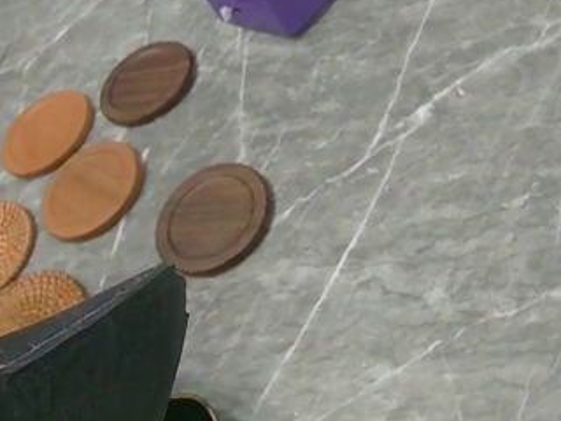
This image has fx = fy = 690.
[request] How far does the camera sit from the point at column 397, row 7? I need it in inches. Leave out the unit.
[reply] 21.3
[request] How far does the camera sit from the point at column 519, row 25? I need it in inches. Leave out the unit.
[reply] 18.8
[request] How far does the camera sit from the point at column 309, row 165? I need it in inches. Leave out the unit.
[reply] 19.6
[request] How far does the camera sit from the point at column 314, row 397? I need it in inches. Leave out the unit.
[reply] 16.0
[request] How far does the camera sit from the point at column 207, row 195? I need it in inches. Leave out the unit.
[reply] 20.4
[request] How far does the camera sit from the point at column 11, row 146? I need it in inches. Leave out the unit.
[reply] 25.8
